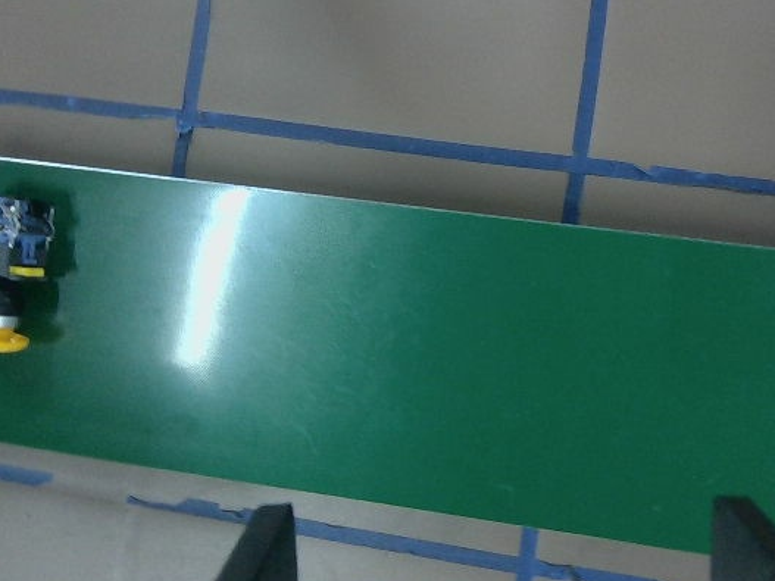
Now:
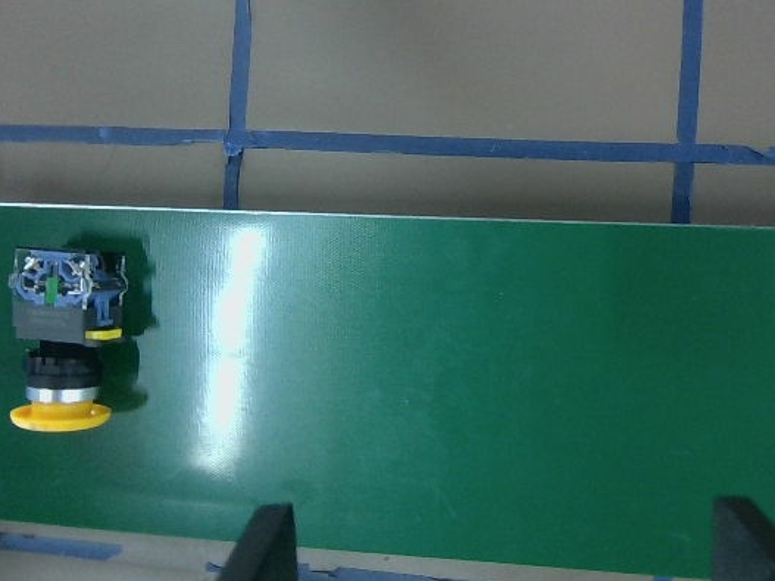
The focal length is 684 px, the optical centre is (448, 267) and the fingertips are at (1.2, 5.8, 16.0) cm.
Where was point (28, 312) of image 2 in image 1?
out of view
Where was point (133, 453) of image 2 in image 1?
[47, 380]
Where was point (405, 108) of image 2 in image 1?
[338, 103]
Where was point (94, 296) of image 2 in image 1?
[21, 237]
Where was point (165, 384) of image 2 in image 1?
[82, 323]
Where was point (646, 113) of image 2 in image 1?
[546, 127]
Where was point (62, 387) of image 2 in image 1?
out of view
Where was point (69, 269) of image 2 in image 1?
[1, 212]
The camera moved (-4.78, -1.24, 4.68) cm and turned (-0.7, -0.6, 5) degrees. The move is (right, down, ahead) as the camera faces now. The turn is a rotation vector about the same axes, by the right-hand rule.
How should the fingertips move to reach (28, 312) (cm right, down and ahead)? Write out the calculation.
Same point in image 1: out of view, so can't triangulate
Depth ≈ 30.3 cm
Right of the camera = (x − centre x) × depth ÷ focal length = (28 − 448) × 30.3 ÷ 684 = -18.6 cm
Down from the camera = (y − centre y) × depth ÷ focal length = (312 − 267) × 30.3 ÷ 684 = 2.0 cm
Offset = (right, down, depth) − fingertips = (-18.6, 2.0, 30.3) − (1.2, 5.8, 16.0) = (-19.8, -3.8, 14.3) cm
Would the fingertips close on that exact spot? no
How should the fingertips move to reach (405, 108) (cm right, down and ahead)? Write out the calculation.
Same point in image 1: (338, 103)
Lens distortion: small
With the camera's turn undone = (338, 103) rotated by (0.7, 0.6, -5) degrees = (331, 104)
Parallax in x = 331 − 405 = -74 px
Pixels from centre = 331 − 448 = -117 px
Depth = (focal length × move right − pixels from centre × move ahead) ÷ parallax = (684 × (-4.78) − (-117) × 4.68) ÷ (-74) = (-3269.52 − (-547.56)) ÷ (-74) = -2721.96 ÷ (-74) = 36.8 cm
Right of the camera = (x − centre x) × depth ÷ focal length = (405 − 448) × 36.8 ÷ 684 = -2.3 cm
Down from the camera = (y − centre y) × depth ÷ focal length = (108 − 267) × 36.8 ÷ 684 = -8.6 cm
Offset = (right, down, depth) − fingertips = (-2.3, -8.6, 36.8) − (1.2, 5.8, 16.0) = (-3.5, -14.4, 20.8) cm
Would the fingertips close on that exact spot? no
